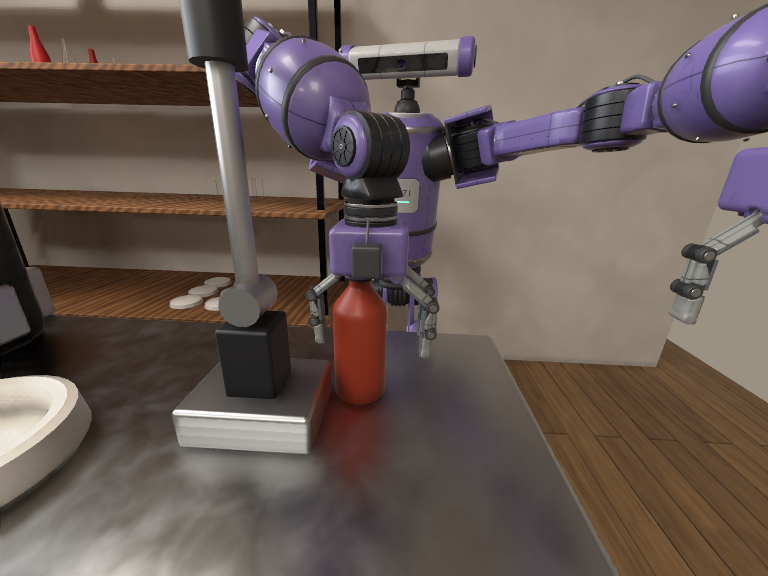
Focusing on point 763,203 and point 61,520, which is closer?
point 763,203

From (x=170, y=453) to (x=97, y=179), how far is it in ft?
7.95

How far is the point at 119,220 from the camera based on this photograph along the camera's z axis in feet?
6.98

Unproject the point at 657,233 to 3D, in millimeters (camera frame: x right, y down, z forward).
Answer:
(1694, -338, 1981)

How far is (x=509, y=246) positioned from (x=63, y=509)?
212.3 cm

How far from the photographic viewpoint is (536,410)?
6.065 feet

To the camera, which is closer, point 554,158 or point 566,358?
point 554,158

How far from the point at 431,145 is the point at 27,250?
296.2 centimetres

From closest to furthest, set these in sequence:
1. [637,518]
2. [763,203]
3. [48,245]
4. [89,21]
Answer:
[763,203], [637,518], [89,21], [48,245]

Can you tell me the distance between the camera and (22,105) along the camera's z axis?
6.271 ft

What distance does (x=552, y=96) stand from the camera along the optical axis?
1758 millimetres

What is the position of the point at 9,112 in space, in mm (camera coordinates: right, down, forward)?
(-2259, -1058, 1929)

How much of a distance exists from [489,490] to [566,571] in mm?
94

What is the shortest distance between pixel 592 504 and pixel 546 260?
132.4 centimetres

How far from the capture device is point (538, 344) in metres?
2.29

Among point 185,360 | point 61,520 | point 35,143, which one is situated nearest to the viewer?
point 61,520

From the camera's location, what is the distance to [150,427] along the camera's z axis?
0.46 meters

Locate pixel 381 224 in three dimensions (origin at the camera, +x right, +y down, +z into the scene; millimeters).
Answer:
(-3, -71, 358)

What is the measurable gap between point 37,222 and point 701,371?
4.71m

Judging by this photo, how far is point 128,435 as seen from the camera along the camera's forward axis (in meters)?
0.44

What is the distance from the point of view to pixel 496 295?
2175 millimetres

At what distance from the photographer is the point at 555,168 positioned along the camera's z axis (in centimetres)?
188.3

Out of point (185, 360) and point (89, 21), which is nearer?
point (185, 360)
